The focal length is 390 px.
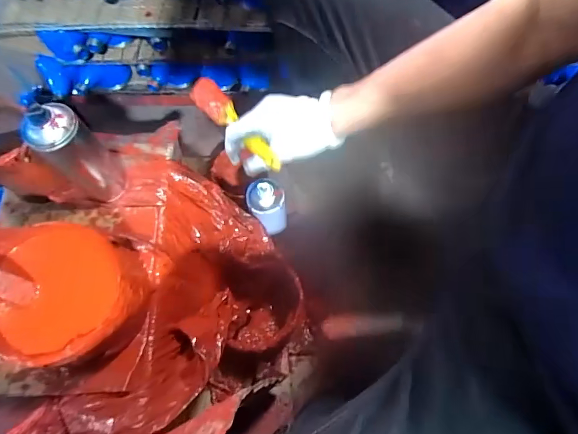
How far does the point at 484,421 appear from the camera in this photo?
30.1 centimetres

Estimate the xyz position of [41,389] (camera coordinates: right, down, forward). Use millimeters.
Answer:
(-302, 211, 480)

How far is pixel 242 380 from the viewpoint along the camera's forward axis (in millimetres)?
675

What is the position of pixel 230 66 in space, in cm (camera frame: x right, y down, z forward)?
(-11.1, -28.3, 74.4)

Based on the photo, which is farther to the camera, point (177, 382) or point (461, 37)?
point (177, 382)

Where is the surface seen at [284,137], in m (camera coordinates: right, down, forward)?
(-0.005, -0.093, 0.461)

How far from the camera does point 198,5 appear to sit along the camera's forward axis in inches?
25.26

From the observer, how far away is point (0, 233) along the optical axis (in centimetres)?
44.7

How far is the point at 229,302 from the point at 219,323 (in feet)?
0.212

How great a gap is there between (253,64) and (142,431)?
614 millimetres

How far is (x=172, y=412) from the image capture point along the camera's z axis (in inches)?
20.02

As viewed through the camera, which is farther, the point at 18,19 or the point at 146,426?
the point at 18,19

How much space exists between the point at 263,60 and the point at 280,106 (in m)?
0.312

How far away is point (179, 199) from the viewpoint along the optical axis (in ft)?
1.984

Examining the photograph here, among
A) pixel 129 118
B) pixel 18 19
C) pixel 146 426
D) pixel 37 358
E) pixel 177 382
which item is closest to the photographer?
pixel 37 358

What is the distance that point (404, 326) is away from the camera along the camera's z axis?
721mm

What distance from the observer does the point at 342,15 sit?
426 mm

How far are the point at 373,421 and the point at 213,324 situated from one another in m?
0.317

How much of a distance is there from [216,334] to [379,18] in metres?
0.451

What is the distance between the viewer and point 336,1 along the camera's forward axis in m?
0.422

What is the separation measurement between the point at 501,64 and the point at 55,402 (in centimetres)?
60.9

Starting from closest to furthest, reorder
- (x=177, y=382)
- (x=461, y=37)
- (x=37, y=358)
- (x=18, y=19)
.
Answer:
(x=461, y=37) → (x=37, y=358) → (x=177, y=382) → (x=18, y=19)
